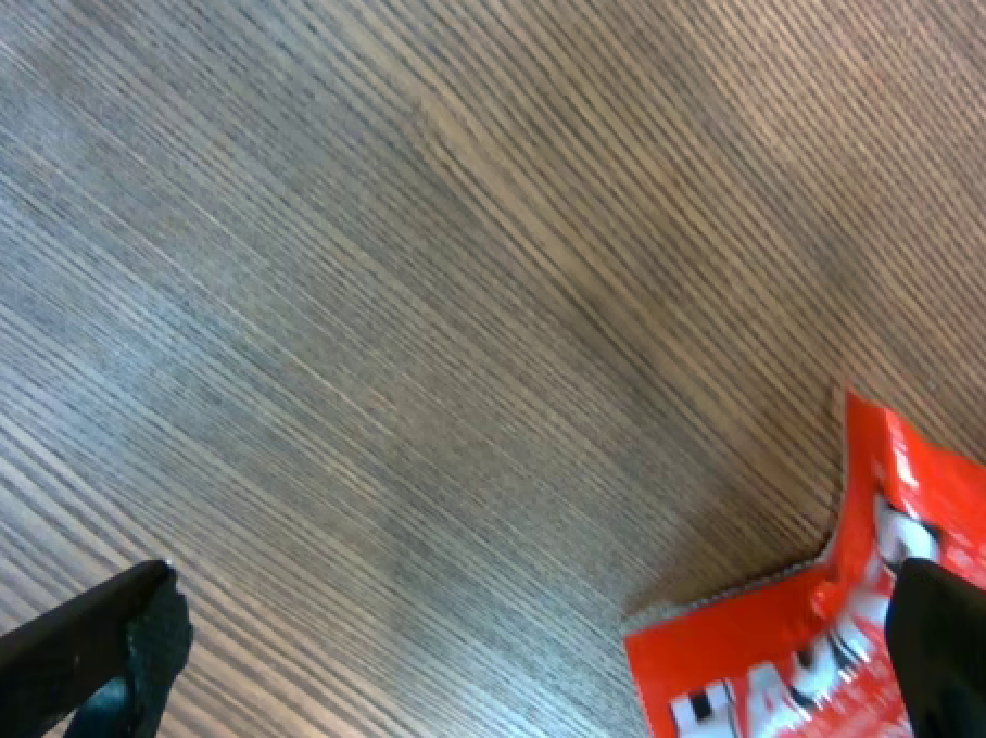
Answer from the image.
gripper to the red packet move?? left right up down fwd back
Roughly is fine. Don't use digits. Right: six centimetres / down: eight centimetres / forward: six centimetres
